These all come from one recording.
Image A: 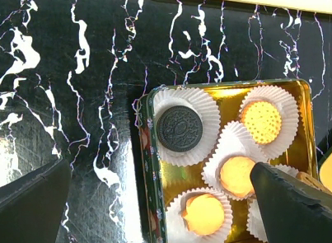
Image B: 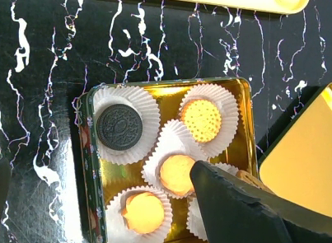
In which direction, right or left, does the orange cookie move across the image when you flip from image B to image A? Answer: right
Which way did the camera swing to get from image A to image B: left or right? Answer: right
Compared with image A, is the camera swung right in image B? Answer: yes
